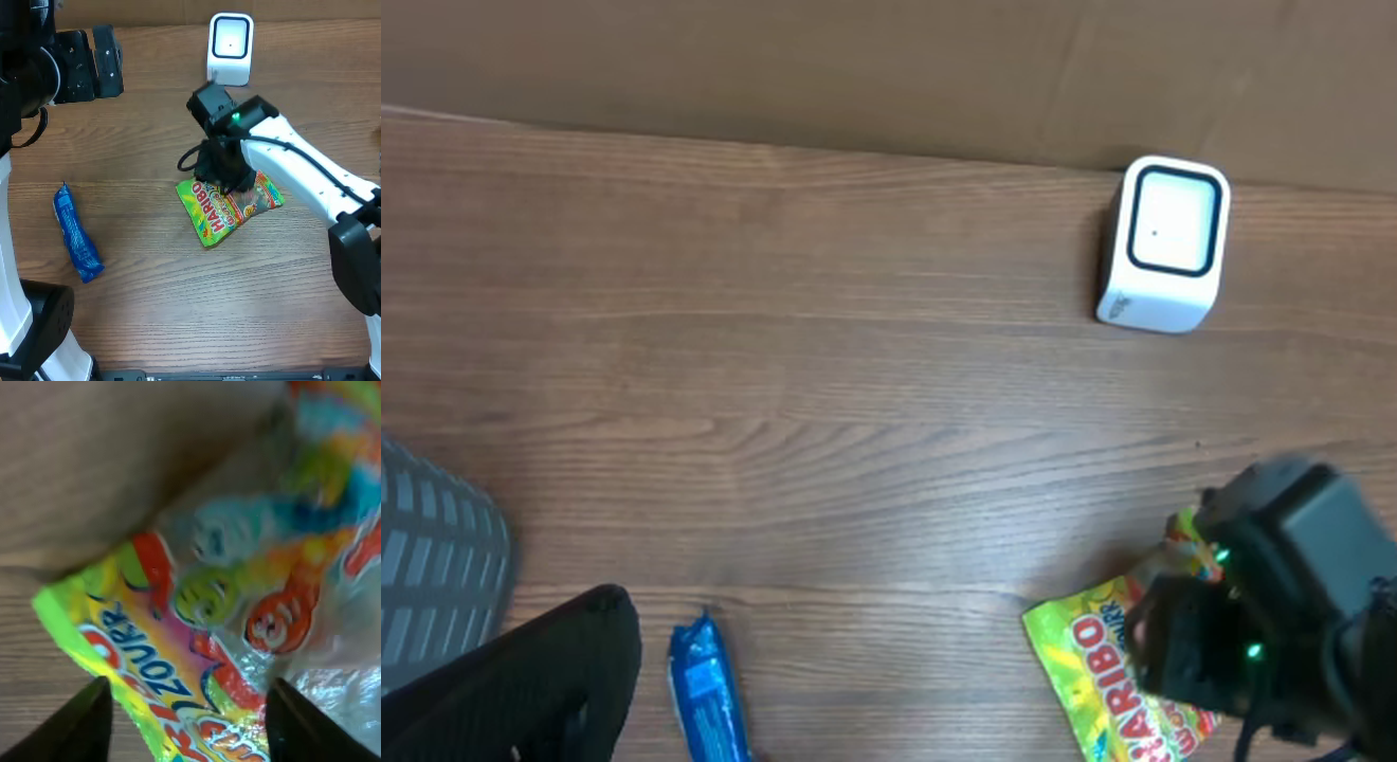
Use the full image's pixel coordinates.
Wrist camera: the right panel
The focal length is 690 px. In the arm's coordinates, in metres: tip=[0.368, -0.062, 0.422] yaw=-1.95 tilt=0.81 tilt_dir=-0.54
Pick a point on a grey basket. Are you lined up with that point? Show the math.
Grey basket: at (398, 562)
Where the gripper would land if it went straight down: (890, 627)
Offset right in the picture ≈ -0.238 m
Offset up in the picture ≈ 0.025 m
Picture right, in the arm's axes = (cos(yaw), sin(yaw)) = (cos(-1.95), sin(-1.95)) = (-0.370, -0.929)
Picture up, in the arm's axes = (-sin(yaw), cos(yaw)) = (0.929, -0.370)
Move = offset right × picture right + offset up × picture up = -0.238 × (-0.370, -0.929) + 0.025 × (0.929, -0.370) = (0.111, 0.212) m
Goal = tip + move = (0.368, -0.062) + (0.111, 0.212) = (0.479, 0.150) m
Length of the move = √(0.111² + 0.212²) = 0.239 m
Lined up (within 0.02 m)? 0.239 ≥ 0.02, so no
